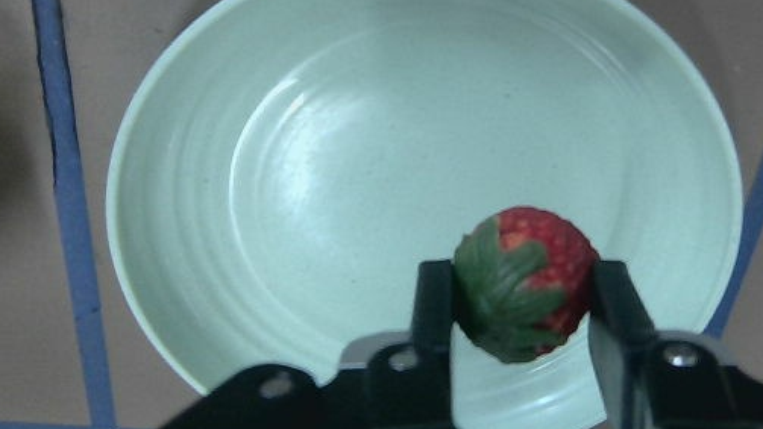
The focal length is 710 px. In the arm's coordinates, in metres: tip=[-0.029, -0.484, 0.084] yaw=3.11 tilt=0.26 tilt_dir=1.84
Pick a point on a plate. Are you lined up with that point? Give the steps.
Plate: pixel (355, 102)
Spot straight below the gripper: (524, 301)
Offset right in the picture ≈ -0.043 m
Offset up in the picture ≈ 0.018 m
Picture right, in the arm's axes = (cos(yaw), sin(yaw)) = (cos(3.11), sin(3.11)) = (-1.000, 0.032)
Picture up, in the arm's axes = (-sin(yaw), cos(yaw)) = (-0.032, -1.000)
Move = offset right × picture right + offset up × picture up = -0.043 × (-1.000, 0.032) + 0.018 × (-0.032, -1.000) = (0.042, -0.019) m
New position = tip + move = (-0.029, -0.484) + (0.042, -0.019) = (0.013, -0.503) m
Distance to move = √(0.042² + (-0.019)²) = 0.046 m
Lined up (within 0.02 m)? 0.046 ≥ 0.02, so no
